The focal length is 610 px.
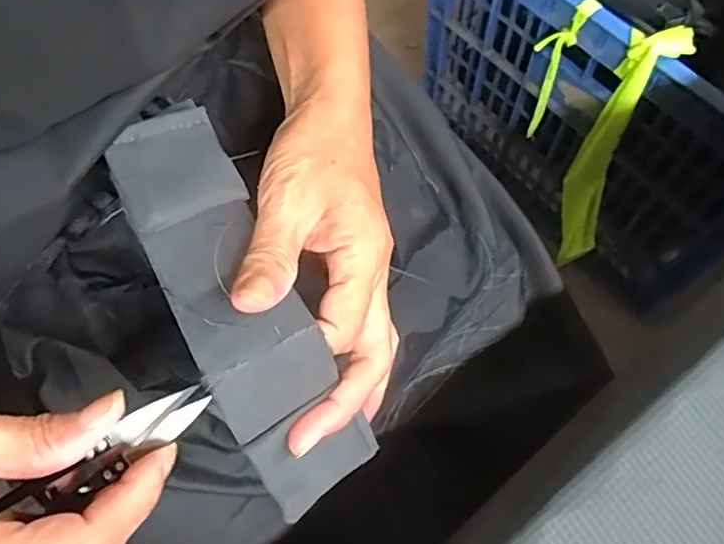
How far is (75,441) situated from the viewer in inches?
7.97

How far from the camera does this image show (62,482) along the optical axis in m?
0.221

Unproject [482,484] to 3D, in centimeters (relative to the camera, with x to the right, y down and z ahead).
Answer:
(7.4, 13.0, 37.9)

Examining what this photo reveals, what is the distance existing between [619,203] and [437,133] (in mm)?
720

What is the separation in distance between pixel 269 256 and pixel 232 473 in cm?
17.2

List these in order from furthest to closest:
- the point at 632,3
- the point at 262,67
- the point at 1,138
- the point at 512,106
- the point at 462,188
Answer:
1. the point at 512,106
2. the point at 632,3
3. the point at 462,188
4. the point at 262,67
5. the point at 1,138

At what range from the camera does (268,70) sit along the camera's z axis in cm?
32.4

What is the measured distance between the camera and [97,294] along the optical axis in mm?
293

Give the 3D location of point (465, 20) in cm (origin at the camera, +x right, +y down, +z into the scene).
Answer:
(17.3, -42.0, 100.8)

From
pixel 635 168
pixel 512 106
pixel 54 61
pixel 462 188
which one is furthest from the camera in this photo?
pixel 512 106

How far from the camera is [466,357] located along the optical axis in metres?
0.407

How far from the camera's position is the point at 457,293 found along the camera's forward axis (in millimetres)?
390

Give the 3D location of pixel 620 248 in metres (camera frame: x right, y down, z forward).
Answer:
(0.453, -0.041, 1.068)

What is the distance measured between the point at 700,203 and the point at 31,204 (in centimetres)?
84.6

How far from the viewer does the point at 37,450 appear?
0.198 meters

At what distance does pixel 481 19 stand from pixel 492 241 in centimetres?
67.7

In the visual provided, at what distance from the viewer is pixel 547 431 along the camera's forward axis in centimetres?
38.8

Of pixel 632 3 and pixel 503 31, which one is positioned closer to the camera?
pixel 632 3

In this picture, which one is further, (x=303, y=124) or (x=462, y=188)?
(x=462, y=188)

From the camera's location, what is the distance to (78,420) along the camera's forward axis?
20.5 centimetres

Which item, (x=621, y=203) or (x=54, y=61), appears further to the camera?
(x=621, y=203)

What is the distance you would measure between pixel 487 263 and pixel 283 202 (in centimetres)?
20.0

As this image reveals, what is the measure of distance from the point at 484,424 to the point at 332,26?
10.20 inches
